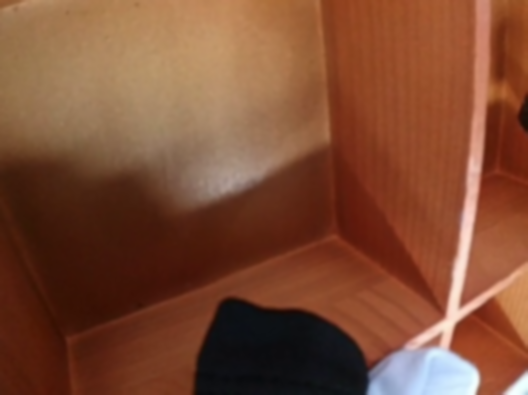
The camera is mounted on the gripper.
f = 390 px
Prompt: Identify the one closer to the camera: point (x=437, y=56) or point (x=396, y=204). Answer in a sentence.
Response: Measured from the camera, the closer of point (x=437, y=56) and point (x=396, y=204) is point (x=437, y=56).

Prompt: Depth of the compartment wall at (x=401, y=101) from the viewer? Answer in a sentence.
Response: The z-distance from the camera to the compartment wall at (x=401, y=101) is 78 millimeters.

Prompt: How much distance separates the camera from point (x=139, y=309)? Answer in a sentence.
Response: The range from the camera to point (x=139, y=309) is 94 millimeters.

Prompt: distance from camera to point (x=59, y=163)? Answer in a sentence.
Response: The estimated depth of point (x=59, y=163) from the camera is 75 millimeters.

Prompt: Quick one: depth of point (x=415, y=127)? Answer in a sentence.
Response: From where the picture was taken, point (x=415, y=127) is about 77 millimeters away.

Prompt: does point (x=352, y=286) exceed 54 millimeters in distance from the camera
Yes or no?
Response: yes

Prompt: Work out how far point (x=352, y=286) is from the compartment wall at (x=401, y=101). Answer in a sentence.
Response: Measured in 3D, the distance from point (x=352, y=286) to the compartment wall at (x=401, y=101) is 47 millimeters.

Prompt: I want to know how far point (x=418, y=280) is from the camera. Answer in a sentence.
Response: Measured from the camera, point (x=418, y=280) is 88 millimeters away.

